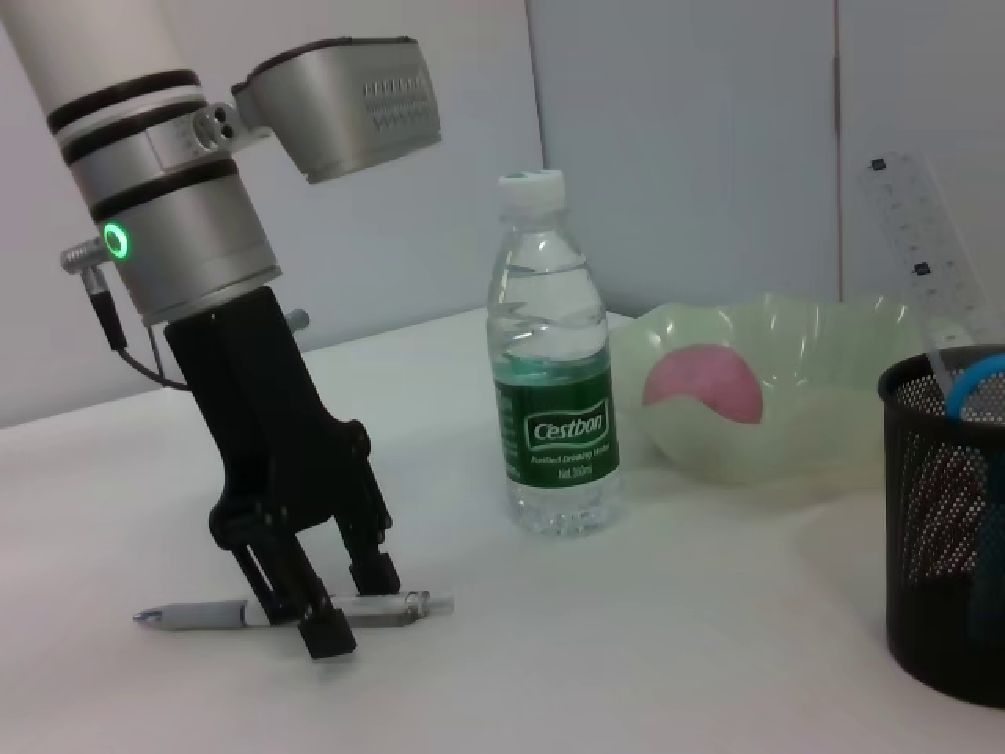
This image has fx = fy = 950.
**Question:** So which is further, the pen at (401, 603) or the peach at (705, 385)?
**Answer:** the peach

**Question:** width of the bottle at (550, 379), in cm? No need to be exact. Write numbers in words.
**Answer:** six centimetres

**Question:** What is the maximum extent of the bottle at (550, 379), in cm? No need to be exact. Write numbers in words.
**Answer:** eighteen centimetres

